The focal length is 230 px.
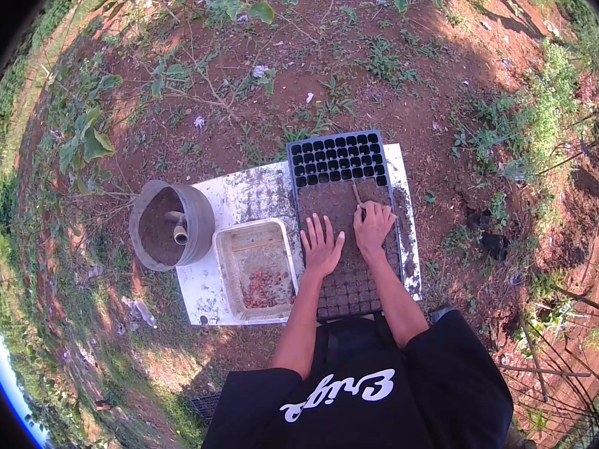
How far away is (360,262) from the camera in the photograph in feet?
2.029

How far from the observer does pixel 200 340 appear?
5.350ft

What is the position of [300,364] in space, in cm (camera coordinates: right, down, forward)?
(-0.3, 24.9, 35.4)

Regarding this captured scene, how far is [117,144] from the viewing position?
5.560 ft

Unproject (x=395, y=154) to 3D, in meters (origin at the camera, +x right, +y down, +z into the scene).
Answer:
(0.289, -0.215, 0.634)

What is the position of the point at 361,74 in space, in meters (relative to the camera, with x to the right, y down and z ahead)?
(0.393, -1.013, 1.257)

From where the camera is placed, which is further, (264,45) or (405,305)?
(264,45)

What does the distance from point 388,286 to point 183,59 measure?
7.669 ft

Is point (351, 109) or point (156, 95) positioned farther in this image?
point (351, 109)

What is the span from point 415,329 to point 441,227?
1136 mm

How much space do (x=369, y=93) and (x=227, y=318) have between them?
1.503 metres

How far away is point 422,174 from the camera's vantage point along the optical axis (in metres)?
1.291

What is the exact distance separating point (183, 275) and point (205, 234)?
25.0cm

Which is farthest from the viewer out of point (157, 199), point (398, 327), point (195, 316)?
point (195, 316)

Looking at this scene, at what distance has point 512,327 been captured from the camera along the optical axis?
113.4 centimetres

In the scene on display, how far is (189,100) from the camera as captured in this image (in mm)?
1522

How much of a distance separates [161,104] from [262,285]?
1.768 meters

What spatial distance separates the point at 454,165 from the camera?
1.187 m

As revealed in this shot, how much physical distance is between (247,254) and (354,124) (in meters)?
1.097

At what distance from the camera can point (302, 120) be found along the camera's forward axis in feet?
4.372

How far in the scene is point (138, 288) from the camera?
5.499 ft

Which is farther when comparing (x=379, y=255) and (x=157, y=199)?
(x=157, y=199)

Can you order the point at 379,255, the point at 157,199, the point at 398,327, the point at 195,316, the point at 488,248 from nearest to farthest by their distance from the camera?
the point at 398,327, the point at 379,255, the point at 157,199, the point at 195,316, the point at 488,248
